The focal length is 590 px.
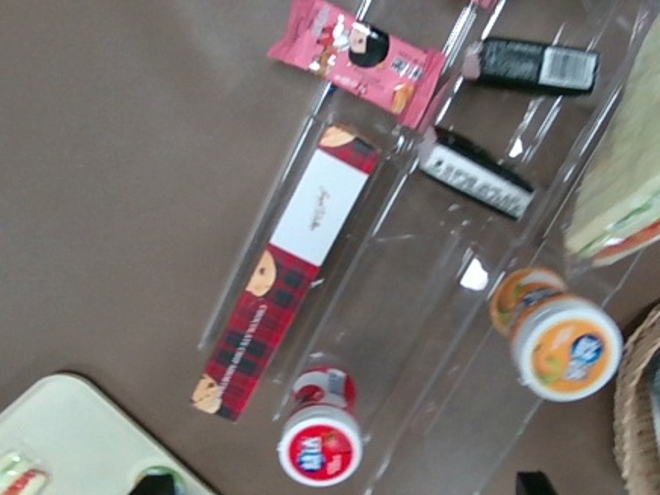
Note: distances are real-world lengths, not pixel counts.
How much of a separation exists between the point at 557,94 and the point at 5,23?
1.407ft

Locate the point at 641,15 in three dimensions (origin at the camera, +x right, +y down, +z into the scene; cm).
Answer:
(25.5, -19.1, 46.3)

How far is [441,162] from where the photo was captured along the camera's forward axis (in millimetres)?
362

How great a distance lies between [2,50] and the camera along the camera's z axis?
1.644 feet

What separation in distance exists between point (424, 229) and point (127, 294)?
0.276 meters

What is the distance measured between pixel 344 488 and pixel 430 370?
0.160 meters

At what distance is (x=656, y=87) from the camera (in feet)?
1.009

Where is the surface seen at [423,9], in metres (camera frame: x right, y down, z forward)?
(0.075, -0.191, 0.472)

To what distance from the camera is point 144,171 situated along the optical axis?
520 mm

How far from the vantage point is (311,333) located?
0.549 metres

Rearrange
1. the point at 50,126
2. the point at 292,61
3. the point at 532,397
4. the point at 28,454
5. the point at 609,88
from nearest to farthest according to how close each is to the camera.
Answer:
the point at 292,61 → the point at 609,88 → the point at 50,126 → the point at 532,397 → the point at 28,454

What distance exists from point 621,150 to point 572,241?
59 millimetres

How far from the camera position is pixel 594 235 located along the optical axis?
32.9 cm

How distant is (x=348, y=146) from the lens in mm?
395

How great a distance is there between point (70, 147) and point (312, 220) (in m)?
0.243

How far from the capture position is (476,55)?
0.353 meters

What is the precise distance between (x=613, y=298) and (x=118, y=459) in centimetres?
51.2

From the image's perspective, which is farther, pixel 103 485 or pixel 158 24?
pixel 103 485

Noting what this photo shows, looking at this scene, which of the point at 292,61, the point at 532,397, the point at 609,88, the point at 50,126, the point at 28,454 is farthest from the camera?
the point at 28,454

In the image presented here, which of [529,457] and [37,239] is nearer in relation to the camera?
[37,239]

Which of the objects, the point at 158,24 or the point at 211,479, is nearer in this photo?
the point at 158,24

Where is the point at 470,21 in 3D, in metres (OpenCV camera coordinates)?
(0.111, -0.179, 0.461)

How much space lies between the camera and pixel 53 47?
1.634 feet
